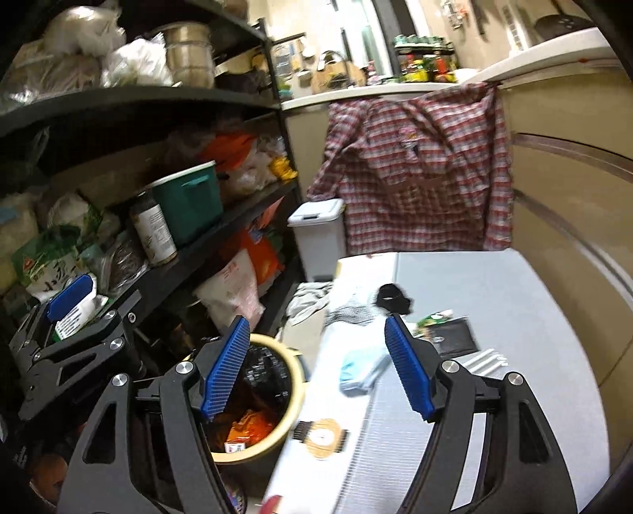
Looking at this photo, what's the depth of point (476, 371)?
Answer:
around 10.6 in
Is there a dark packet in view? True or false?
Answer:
true
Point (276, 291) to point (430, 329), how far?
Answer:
around 26.9 in
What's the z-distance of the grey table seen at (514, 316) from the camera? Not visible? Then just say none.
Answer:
around 12.9 in
